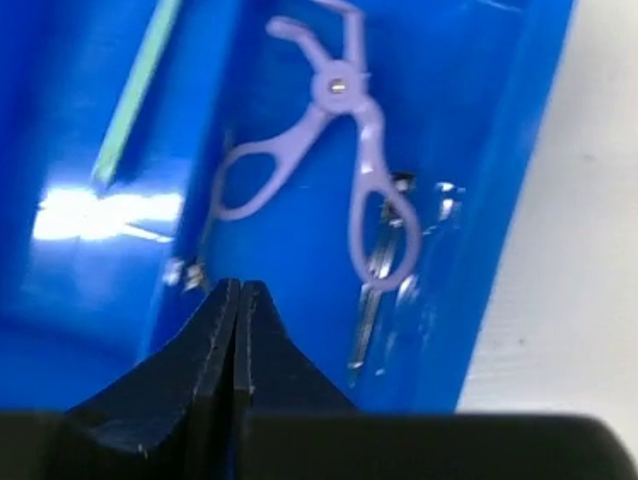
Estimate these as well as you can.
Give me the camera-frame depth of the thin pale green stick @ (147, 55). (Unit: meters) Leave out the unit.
0.245

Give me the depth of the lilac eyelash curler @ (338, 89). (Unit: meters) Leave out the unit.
0.234

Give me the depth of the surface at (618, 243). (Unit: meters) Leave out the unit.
0.272

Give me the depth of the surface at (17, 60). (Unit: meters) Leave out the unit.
0.238

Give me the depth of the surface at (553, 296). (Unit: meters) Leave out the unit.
0.273

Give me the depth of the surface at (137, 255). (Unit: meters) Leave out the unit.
0.263

